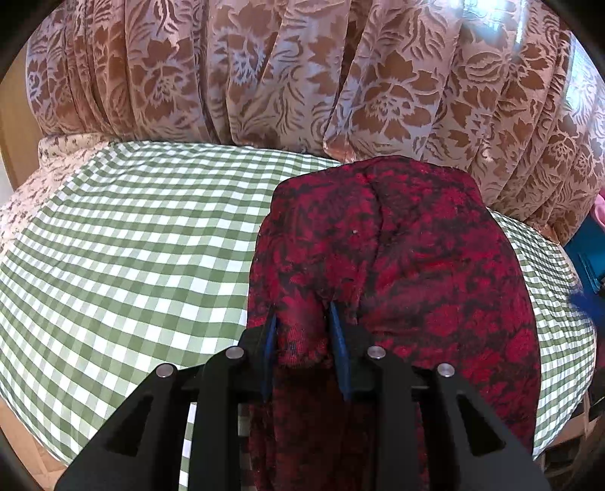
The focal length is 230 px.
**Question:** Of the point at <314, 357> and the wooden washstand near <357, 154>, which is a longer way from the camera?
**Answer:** The camera can't see the wooden washstand from here.

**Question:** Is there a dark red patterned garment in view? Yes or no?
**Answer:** yes

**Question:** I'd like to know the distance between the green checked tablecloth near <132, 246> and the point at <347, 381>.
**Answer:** I get 27.5 cm.

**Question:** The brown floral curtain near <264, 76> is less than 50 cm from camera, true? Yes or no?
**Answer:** yes

